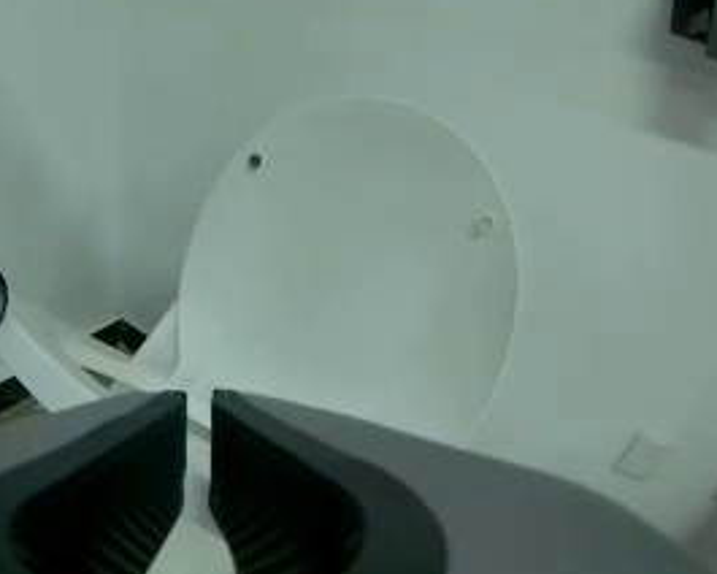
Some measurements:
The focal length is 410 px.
- depth to the point at [215, 255]: 48.2 cm.
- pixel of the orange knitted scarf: Not visible.
- pixel of the lid: [353, 258]
- the point at [68, 263] depth estimate: 82.1 cm.
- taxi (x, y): No taxi in view.
